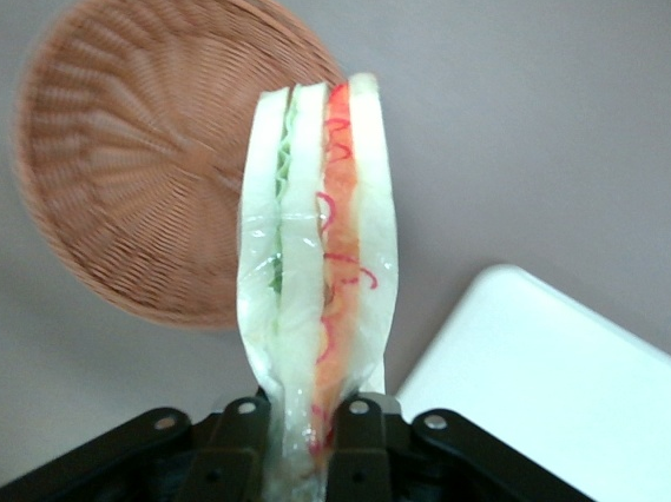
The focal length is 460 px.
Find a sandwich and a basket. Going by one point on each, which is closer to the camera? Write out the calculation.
Sandwich: pixel (317, 290), depth: about 13.0 cm
Basket: pixel (146, 143), depth: about 41.3 cm
Compare the depths: 13.0 < 41.3
Answer: sandwich
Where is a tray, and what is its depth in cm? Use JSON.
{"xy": [583, 395], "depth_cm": 45.9}
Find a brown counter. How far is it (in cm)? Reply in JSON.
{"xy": [560, 90], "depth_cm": 40.1}
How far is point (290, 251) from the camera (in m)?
0.14
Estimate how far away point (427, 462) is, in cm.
10.4
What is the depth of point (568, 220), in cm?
42.6
